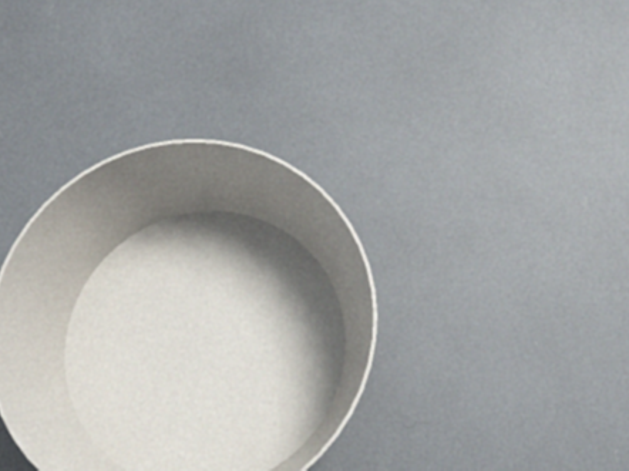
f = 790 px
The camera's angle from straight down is 18°.
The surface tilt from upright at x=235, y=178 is 10°.
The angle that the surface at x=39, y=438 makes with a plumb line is 9°.
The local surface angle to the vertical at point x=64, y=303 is 12°.
